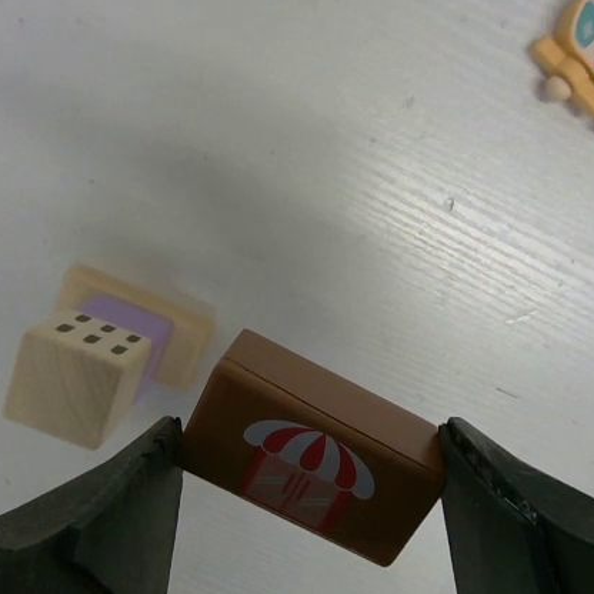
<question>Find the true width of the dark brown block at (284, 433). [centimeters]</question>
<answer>3.6</answer>
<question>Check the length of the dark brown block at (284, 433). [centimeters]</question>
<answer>5.8</answer>
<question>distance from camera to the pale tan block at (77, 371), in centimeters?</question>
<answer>16.1</answer>
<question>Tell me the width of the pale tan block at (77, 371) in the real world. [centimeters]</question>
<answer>3.5</answer>
